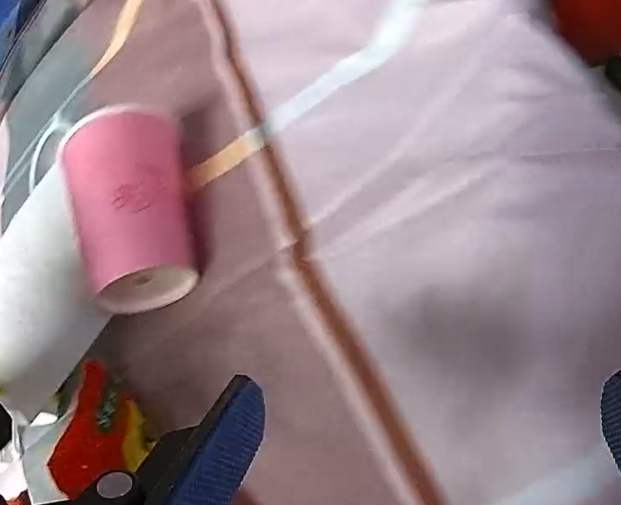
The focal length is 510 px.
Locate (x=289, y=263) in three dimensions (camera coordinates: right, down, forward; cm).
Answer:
(-0.9, 0.5, 21.7)

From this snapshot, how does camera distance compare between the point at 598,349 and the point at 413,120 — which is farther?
the point at 413,120

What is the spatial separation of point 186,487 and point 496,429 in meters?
0.108

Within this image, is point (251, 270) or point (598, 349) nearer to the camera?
point (598, 349)

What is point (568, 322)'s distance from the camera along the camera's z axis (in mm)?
144

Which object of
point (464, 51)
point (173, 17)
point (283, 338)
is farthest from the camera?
point (173, 17)

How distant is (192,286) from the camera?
0.252 meters

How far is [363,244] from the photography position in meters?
0.196

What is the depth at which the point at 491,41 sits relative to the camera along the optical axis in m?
0.177

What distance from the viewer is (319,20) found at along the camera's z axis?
250mm

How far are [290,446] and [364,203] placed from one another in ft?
0.338

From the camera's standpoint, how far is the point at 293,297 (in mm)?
211

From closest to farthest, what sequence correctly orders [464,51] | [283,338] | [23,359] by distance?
1. [464,51]
2. [283,338]
3. [23,359]

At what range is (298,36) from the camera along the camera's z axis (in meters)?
0.258

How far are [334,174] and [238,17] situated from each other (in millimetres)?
149

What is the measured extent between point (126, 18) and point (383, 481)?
0.386m

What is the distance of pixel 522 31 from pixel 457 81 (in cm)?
3.3

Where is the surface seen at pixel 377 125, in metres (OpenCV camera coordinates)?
(0.028, -0.054, 0.214)

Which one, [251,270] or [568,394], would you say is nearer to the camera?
[568,394]

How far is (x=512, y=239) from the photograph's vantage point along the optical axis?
15.5 cm

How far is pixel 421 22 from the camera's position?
20.2 cm

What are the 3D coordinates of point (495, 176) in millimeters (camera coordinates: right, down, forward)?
(61, -26, 161)

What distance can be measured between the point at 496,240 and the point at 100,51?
0.395m
